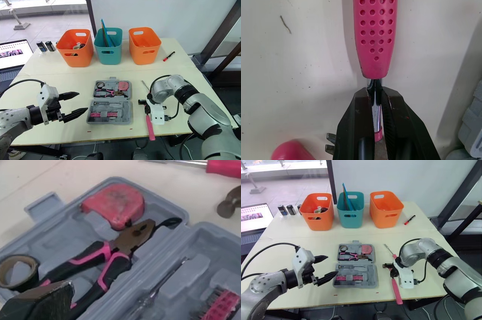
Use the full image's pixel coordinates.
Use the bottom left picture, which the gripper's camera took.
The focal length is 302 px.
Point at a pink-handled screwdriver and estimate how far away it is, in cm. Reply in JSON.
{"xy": [233, 165], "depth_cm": 39.8}
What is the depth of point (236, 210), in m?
0.366
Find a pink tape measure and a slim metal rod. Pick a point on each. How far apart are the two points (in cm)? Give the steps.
Pink tape measure: at (112, 205), depth: about 33.5 cm
Slim metal rod: at (156, 290), depth: about 27.6 cm
Difference across the image: about 10.2 cm
Depth difference = 33.5 - 27.6 = 5.9 cm
Straight-line distance = sqrt(difference across the image^2 + depth difference^2) = sqrt(10.2^2 + 5.9^2) = 11.8 cm
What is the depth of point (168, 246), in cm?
30.2
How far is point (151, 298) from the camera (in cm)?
27.2
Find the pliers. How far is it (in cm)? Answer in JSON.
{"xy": [107, 256], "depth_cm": 29.8}
